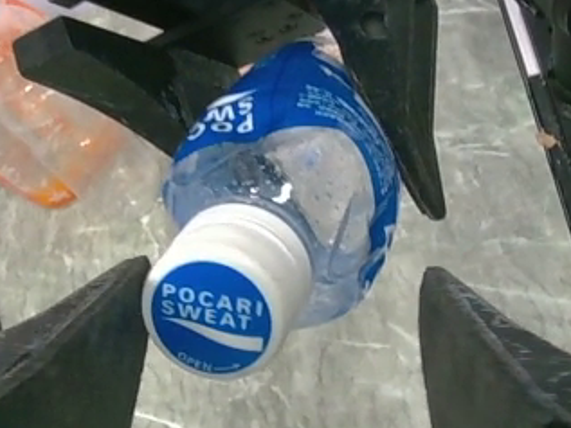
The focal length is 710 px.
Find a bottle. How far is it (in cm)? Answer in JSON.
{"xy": [281, 189], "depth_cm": 16.3}
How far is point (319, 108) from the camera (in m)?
0.173
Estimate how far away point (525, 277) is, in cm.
42.3
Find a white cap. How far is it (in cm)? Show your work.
Pixel: (229, 288)
Edge pixels: (176, 360), (282, 219)
Apparent span = √((282 - 176)² + (360 - 219)²) = 176 px
Physical span ≈ 3.5 cm
Distance from the camera = focal length × physical span / apparent span = 710 × 3.5 / 176 = 14.1 cm
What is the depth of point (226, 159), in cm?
17.2
